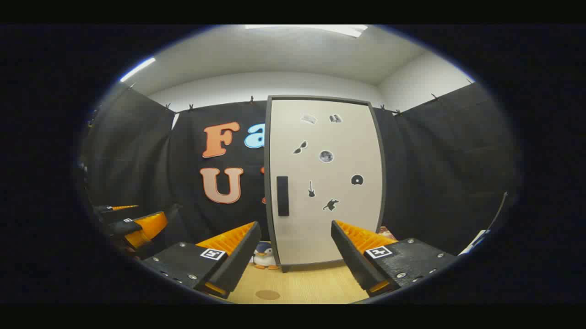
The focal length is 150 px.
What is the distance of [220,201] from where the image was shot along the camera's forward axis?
3.140 feet

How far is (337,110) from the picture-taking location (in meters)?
0.530

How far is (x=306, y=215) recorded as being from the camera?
1.663 feet

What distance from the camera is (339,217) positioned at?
19.98 inches

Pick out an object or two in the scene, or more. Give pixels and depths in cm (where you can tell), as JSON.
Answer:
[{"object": "coaster", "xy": [267, 294]}, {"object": "penguin", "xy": [263, 257], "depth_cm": 70.0}, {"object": "pale door", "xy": [325, 183], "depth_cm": 51.1}, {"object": "dark vertical handle", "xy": [283, 195], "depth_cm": 49.7}]

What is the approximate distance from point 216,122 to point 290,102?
0.805 m

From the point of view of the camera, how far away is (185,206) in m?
0.868

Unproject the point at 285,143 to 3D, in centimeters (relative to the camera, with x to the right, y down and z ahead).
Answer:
(-3.1, -10.1, 51.6)

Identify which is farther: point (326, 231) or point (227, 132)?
point (227, 132)

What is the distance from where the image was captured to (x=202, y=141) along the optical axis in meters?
0.981

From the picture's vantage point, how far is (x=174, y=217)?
761mm

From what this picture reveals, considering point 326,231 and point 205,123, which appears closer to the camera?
point 326,231

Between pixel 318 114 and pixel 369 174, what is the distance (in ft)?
1.084

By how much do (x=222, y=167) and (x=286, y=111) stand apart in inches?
28.17

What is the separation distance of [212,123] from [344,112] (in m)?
1.019

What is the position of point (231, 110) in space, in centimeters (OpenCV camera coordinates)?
(-52.9, -55.8, 107.5)

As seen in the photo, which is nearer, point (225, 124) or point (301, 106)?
point (301, 106)

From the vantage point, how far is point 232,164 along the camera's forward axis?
997 mm
